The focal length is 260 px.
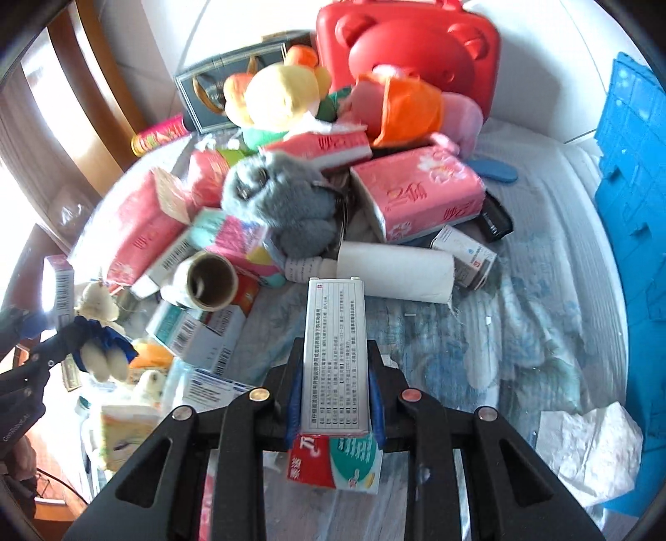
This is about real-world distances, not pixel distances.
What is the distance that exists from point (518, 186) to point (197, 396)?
45.8 cm

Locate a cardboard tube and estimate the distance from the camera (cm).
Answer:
(212, 281), 18.6 cm

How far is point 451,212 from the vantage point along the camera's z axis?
0.218 metres

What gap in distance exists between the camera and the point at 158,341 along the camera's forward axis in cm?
17.6

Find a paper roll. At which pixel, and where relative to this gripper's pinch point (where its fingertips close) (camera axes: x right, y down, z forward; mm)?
(396, 271), offset (50, -45, 74)

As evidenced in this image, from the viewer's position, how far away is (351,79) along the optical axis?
1.011 feet

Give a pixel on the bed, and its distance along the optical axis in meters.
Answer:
(500, 333), 0.194 meters

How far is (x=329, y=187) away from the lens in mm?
218

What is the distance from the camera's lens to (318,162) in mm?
243

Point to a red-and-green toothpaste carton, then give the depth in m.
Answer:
(333, 466), 0.152 m

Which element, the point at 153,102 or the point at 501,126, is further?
the point at 153,102

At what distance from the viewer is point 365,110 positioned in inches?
9.07

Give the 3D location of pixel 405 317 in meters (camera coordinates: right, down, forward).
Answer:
(0.064, 0.032, 0.219)

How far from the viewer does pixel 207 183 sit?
0.242 metres

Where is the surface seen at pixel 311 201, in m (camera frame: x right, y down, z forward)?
(-0.017, -0.065, 0.200)

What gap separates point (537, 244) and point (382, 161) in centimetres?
21.2

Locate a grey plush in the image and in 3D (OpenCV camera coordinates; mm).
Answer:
(283, 200), at (-37, -62, 185)

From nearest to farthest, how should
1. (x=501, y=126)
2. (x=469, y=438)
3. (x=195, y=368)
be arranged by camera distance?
(x=469, y=438) → (x=195, y=368) → (x=501, y=126)

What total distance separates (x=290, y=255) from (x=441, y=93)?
26.6 centimetres

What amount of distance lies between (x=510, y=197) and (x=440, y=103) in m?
0.158

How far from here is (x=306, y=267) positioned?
0.229 meters

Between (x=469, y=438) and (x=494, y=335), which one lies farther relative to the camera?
(x=494, y=335)
